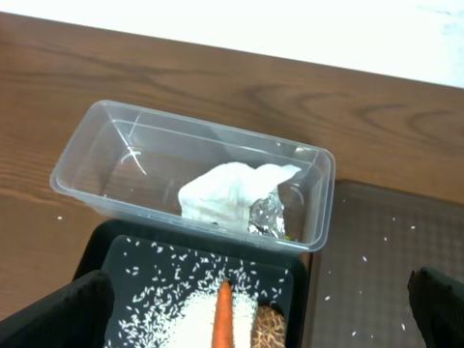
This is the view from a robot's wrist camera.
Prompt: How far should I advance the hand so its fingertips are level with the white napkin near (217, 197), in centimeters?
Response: 29.9 cm

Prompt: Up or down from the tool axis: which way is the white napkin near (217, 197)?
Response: down

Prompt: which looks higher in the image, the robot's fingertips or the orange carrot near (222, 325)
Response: the robot's fingertips

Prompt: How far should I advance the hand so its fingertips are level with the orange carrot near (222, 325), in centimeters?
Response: 18.1 cm

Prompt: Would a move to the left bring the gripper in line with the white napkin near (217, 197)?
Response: yes

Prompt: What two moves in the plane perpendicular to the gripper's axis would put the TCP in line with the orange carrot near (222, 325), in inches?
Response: left: 1.8 in, down: 9.8 in

